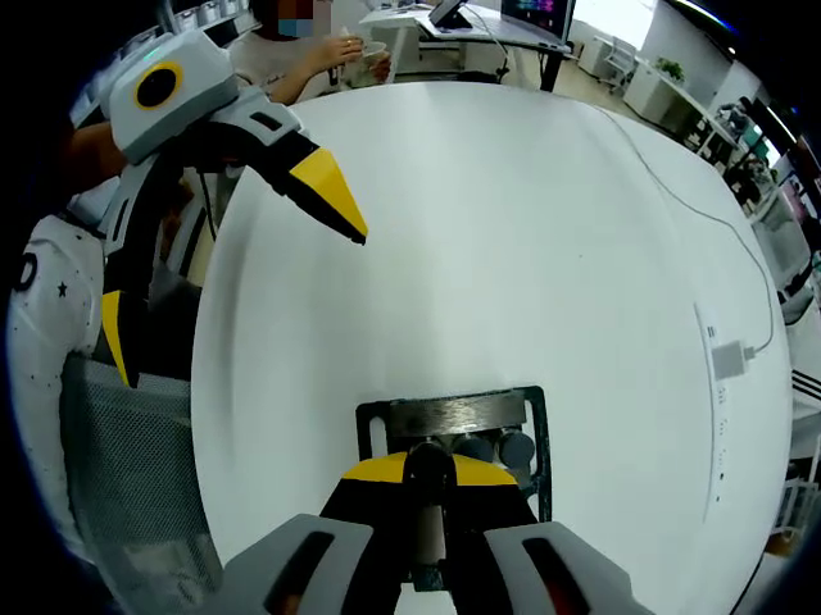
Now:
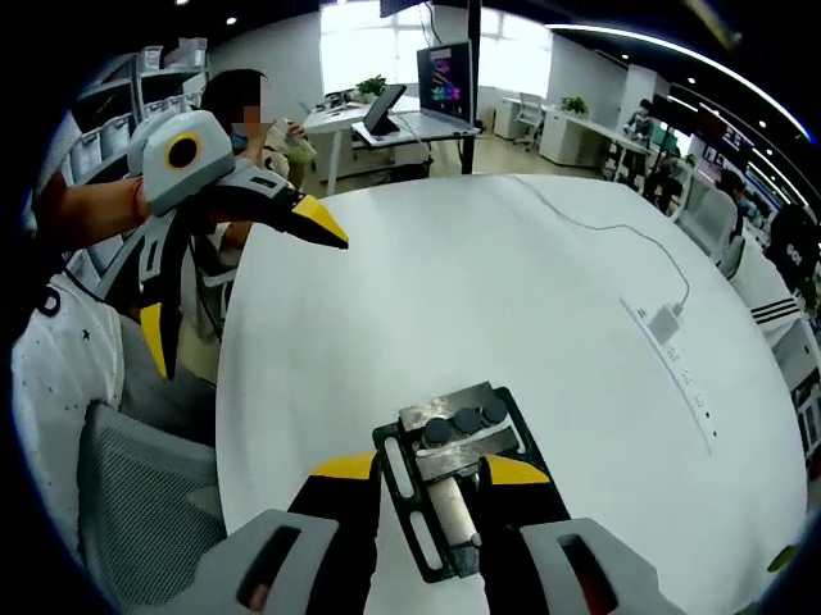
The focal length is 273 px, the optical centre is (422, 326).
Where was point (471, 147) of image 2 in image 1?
[556, 67]
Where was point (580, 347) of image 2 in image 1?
[640, 355]
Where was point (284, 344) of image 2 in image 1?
[277, 266]
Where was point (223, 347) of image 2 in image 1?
[214, 264]
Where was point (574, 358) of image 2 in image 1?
[630, 367]
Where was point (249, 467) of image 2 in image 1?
[222, 415]
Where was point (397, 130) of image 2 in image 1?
[469, 27]
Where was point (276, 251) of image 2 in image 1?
hidden
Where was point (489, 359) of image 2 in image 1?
[532, 341]
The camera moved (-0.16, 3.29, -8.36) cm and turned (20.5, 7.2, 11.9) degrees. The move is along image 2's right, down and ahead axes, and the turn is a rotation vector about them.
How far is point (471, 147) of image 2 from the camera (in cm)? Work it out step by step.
Same point in image 1: (556, 67)
Lens distortion: too large to triangulate
Depth ≈ 68.7 cm
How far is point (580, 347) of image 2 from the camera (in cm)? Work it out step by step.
Same point in image 1: (640, 355)
Lens distortion: too large to triangulate
Depth ≈ 28.8 cm
